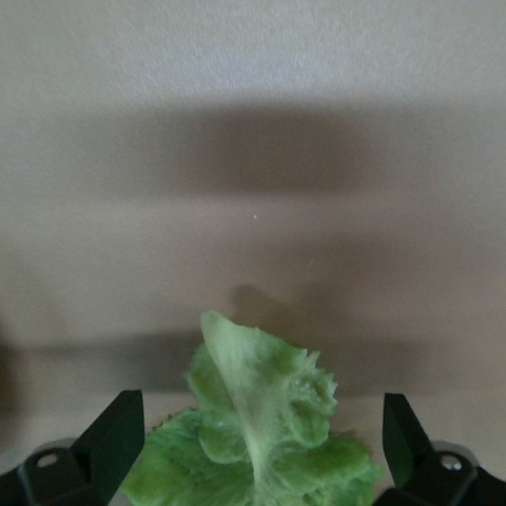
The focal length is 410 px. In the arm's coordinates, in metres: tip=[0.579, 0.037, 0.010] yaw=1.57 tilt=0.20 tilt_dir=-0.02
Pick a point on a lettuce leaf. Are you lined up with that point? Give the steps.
Lettuce leaf: at (255, 445)
Where the gripper would land: (267, 403)
Offset right in the image ~ -0.006 m
Offset up in the image ~ -0.016 m
Image right, in the arm's axes = (cos(yaw), sin(yaw)) = (cos(1.57), sin(1.57)) = (0.001, 1.000)
Image up, in the arm's axes = (-sin(yaw), cos(yaw)) = (-1.000, 0.001)
Move = offset right * image right + offset up * image up = -0.006 * (0.001, 1.000) + (-0.016) * (-1.000, 0.001) = (0.016, -0.006) m
Goal = tip + move = (0.579, 0.037) + (0.016, -0.006) = (0.595, 0.031) m
Length of the move = sqrt(0.016**2 + (-0.006)**2) = 0.017 m
Lined up (within 0.02 m)? 0.017 < 0.02, so yes
